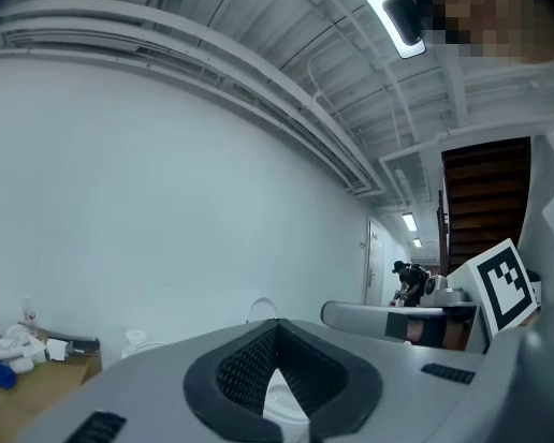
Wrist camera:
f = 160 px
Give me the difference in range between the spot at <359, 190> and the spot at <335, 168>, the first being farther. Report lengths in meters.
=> Approximately 0.40 metres.
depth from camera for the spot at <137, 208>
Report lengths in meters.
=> Approximately 0.80 metres.
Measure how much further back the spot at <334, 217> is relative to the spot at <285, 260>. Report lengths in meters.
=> Approximately 0.67 metres.
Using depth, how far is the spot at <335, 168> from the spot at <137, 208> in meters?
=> Approximately 2.11 metres.
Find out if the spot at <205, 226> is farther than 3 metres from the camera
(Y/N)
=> N.
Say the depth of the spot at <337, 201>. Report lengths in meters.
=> Approximately 2.25 metres.
